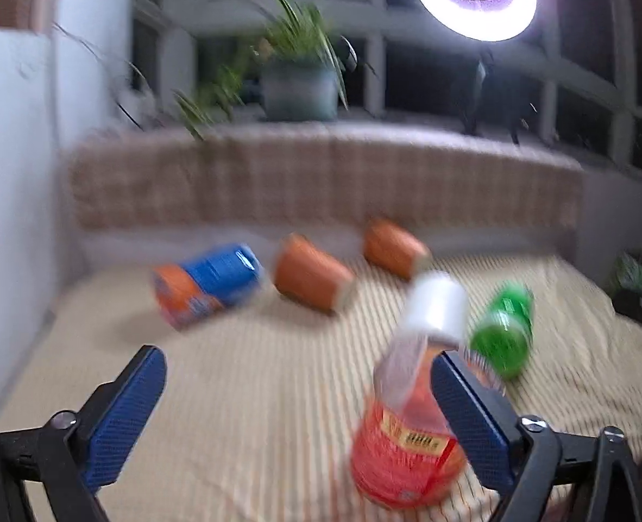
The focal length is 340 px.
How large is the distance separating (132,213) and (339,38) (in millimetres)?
965

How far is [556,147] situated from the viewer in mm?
1248

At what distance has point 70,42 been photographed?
13.15 inches

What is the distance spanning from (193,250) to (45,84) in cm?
35.7

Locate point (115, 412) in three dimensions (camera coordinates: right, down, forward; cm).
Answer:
(-5.3, 4.0, 6.9)

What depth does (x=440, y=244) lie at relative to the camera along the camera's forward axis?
0.53m

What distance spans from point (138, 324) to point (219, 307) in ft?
0.33

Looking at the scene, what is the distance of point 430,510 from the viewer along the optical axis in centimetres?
17.3

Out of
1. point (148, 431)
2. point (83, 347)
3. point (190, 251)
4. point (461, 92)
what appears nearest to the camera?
point (148, 431)

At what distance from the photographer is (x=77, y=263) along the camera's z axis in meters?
0.43

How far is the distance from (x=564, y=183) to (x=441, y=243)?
0.970ft

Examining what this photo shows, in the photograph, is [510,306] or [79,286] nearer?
[510,306]

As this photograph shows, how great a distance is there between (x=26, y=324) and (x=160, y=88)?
91.0 centimetres

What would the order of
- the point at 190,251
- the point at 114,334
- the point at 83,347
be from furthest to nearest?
the point at 190,251 > the point at 114,334 > the point at 83,347

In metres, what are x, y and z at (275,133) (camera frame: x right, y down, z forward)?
(-0.059, -0.173, 0.427)

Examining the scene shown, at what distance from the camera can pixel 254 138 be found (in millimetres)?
422

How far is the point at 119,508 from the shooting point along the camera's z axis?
15.2 cm

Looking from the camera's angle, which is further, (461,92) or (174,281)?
(461,92)

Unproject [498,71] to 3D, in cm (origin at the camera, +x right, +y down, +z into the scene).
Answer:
(77.1, -79.8, 111.5)

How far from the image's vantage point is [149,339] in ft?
1.06

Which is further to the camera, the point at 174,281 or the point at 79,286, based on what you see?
the point at 79,286

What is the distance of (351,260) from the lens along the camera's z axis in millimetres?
514

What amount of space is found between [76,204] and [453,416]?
1.778ft
